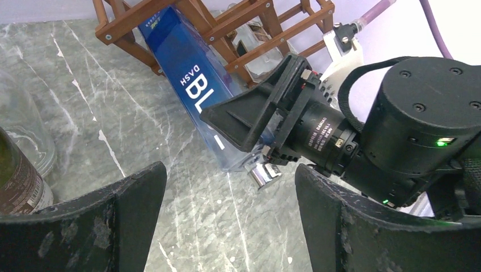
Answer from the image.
Depth reading at the blue bottle seen at (204, 85)? Round it.
approximately 29 cm
I'm about to grab the silver cap seen at (266, 174). How wide is it? Round it.
approximately 3 cm
If I drew a straight line from the blue bottle seen at (204, 85) to the silver cap seen at (266, 174), how long would it be? Round it.
approximately 12 cm
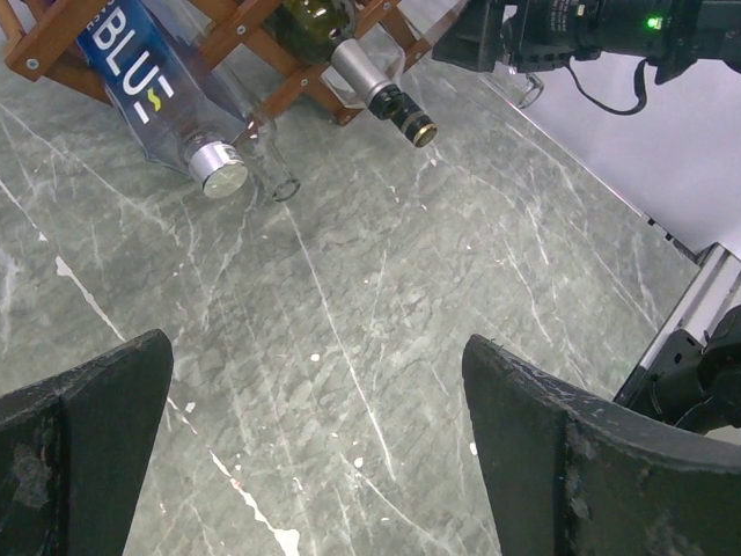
Depth reading at the green bottle seen at (310, 26)? Round it.
approximately 42 cm
If I drew a straight line from the silver cap seen at (215, 167) to the wine rack seen at (42, 55), how long would it be? Round it.
approximately 14 cm
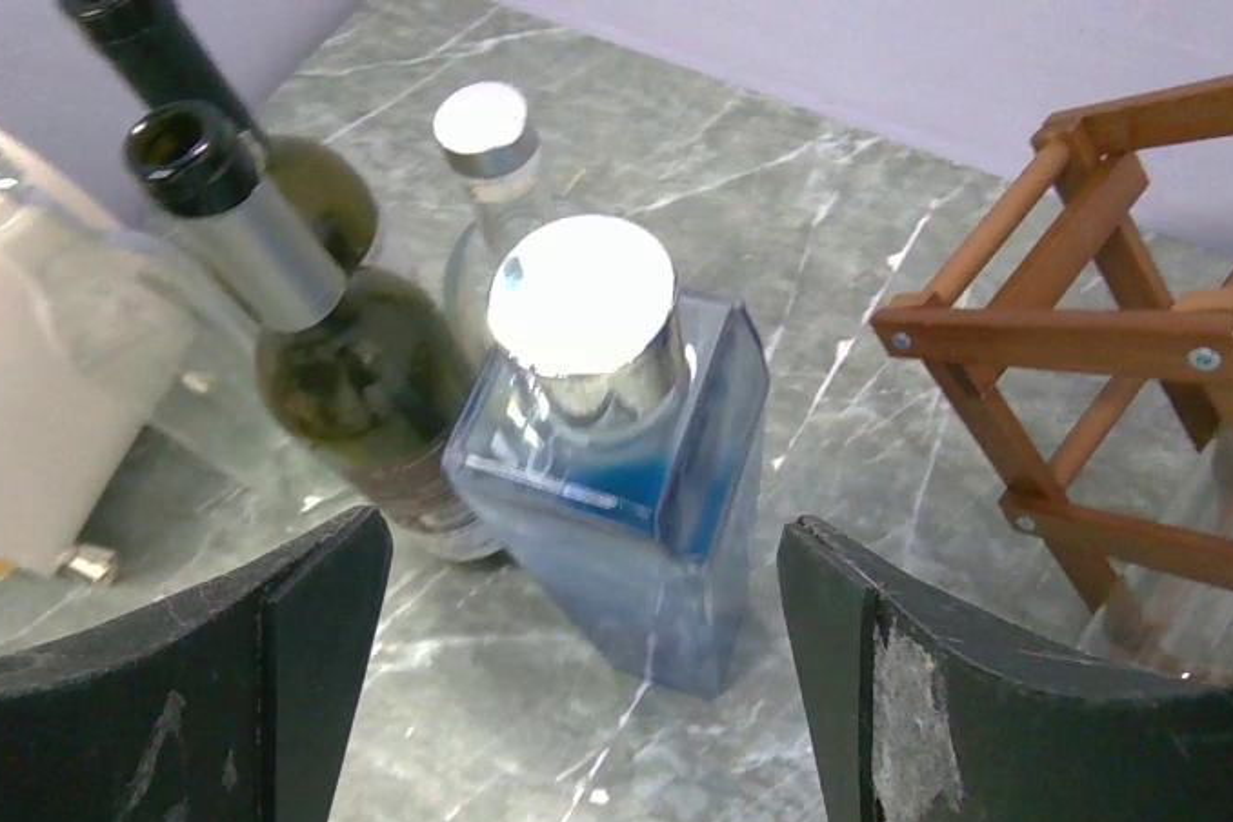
Depth reading at the silver cap seen at (581, 295)? Round it.
approximately 14 cm
If I drew a straight line from the wine bottle seen at (168, 59) to the silver cap seen at (581, 295), how long would it be? Round it.
approximately 19 cm
